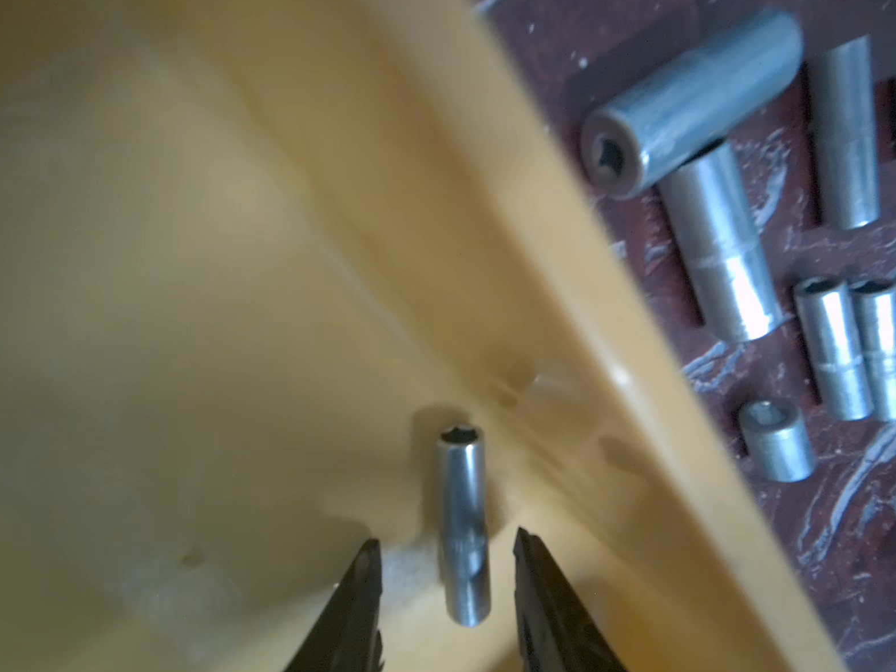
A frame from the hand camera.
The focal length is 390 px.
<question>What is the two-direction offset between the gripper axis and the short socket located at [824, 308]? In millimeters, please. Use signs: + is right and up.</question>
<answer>113, 42</answer>
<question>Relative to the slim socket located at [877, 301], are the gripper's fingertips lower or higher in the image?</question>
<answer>lower</answer>
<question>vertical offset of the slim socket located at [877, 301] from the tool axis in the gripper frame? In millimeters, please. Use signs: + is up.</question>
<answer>42</answer>
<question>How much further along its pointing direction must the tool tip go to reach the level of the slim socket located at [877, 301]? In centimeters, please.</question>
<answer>5.1</answer>
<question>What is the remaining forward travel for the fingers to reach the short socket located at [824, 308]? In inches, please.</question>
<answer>1.8</answer>
